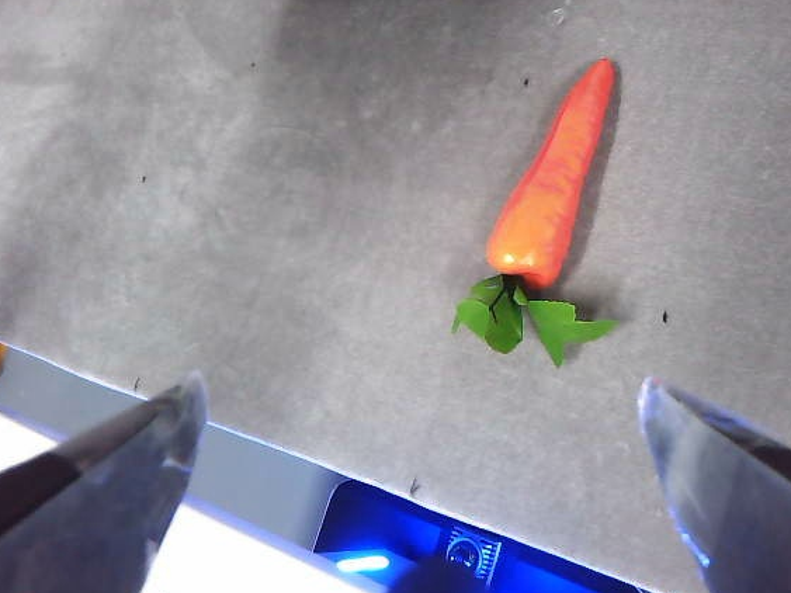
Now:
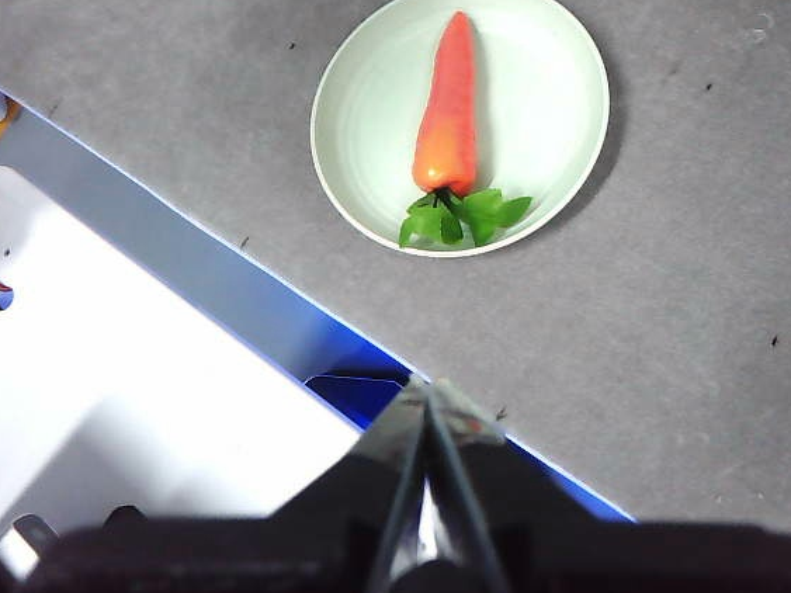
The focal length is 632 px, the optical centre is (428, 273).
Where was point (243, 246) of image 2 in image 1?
[138, 387]
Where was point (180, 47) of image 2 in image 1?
[50, 214]
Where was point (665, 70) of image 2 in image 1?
[480, 82]
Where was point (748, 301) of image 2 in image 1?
[623, 283]
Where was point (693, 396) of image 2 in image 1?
[599, 403]
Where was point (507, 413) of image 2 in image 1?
[422, 481]
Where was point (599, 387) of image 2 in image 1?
[503, 423]
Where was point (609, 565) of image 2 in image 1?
on the gripper
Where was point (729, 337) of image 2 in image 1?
[617, 328]
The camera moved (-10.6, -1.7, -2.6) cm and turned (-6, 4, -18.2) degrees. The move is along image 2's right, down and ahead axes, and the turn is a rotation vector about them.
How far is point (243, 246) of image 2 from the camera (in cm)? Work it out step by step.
Same point in image 1: (138, 387)
Lens distortion: small
Corrected for the turn = (138, 387) rotated by (6, -4, 18.2) degrees = (74, 218)
Shift in x = 74 - 243 = -169 px
Pixels from centre = 74 - 428 = -354 px
Depth = (focal length × move right - pixels from centre × move ahead) / shift = (632 × (-10.6) - (-354) × (-2.6)) / (-169) = (-6699.2 - 920.4) / (-169) = -7619.6 / (-169) = 45.1 cm
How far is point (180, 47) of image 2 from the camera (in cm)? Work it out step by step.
Same point in image 1: (50, 214)
Lens distortion: small
Corrected for the turn = (50, 214) rotated by (6, -4, 18.2) degrees = (29, 11)
Shift in x = 29 - 180 = -151 px
Pixels from centre = 29 - 428 = -399 px
Depth = (focal length × move right - pixels from centre × move ahead) / shift = (632 × (-10.6) - (-399) × (-2.6)) / (-151) = (-6699.2 - 1037.4) / (-151) = -7736.6 / (-151) = 51.2 cm
